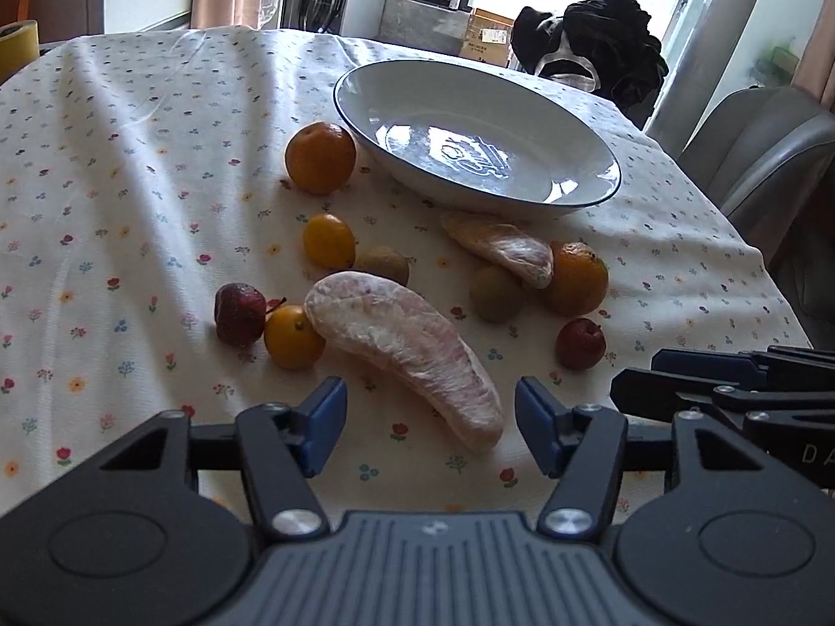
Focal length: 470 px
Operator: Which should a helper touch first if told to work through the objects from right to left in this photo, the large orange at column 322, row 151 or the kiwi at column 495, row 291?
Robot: the kiwi
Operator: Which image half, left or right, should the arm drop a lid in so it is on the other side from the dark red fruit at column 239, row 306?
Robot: right
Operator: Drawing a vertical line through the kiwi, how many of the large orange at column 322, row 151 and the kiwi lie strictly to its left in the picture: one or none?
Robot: one
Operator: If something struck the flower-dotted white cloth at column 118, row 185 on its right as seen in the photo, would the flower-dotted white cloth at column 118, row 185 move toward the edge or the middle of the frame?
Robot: the edge
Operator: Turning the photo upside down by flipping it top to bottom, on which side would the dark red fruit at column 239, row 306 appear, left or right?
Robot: left
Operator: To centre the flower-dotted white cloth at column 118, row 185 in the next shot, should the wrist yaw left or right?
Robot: left
